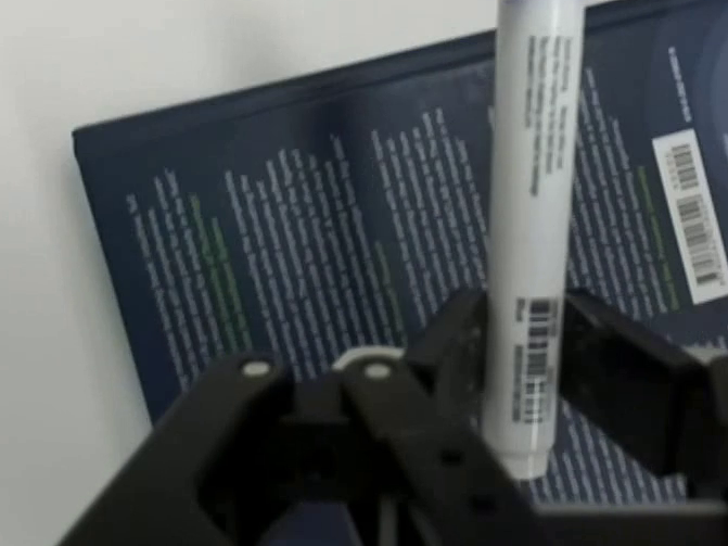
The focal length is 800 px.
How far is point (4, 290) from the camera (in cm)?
27.0
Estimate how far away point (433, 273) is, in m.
0.243
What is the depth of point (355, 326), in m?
0.240
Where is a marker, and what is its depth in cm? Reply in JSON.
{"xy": [533, 139], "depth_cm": 14.7}
